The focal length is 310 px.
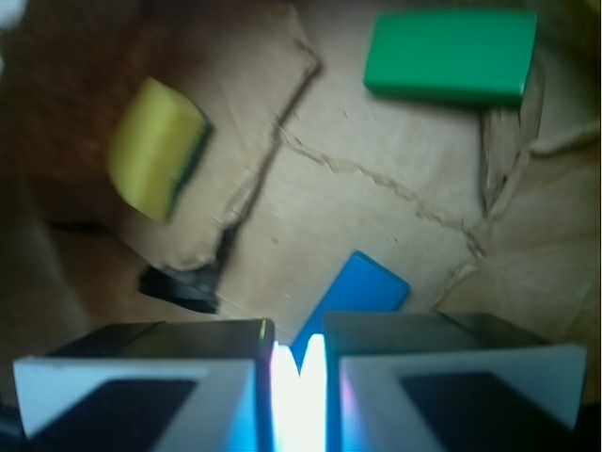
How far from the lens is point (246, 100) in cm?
16.1

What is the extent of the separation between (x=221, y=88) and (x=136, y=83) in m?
0.056

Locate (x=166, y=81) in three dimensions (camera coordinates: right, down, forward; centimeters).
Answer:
(-6.9, -8.6, 17.5)

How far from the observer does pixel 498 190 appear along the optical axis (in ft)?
0.394

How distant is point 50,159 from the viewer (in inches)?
6.21

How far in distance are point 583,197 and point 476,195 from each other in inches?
1.60

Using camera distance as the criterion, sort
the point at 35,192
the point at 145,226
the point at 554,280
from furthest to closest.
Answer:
the point at 145,226
the point at 35,192
the point at 554,280

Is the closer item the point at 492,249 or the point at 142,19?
the point at 492,249

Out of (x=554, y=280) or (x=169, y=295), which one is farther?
(x=169, y=295)

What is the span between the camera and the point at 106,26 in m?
0.149

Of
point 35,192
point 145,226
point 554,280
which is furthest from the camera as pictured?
point 145,226

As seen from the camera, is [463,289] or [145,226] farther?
[145,226]

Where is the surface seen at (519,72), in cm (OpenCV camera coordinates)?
(8.0, -5.4, 9.8)

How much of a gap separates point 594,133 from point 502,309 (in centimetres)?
7.9

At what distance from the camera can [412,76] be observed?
120 millimetres

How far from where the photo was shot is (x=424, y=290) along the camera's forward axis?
0.470 feet

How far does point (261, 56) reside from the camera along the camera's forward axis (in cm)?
15.5

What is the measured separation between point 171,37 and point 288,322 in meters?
0.174

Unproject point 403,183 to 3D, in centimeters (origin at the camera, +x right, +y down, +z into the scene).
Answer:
(5.4, -2.2, 14.3)

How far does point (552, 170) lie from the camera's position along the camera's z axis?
0.112 meters

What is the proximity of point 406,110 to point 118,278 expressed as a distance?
0.172 metres

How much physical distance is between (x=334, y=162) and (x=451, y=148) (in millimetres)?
53

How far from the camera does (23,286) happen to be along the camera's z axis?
0.115 metres
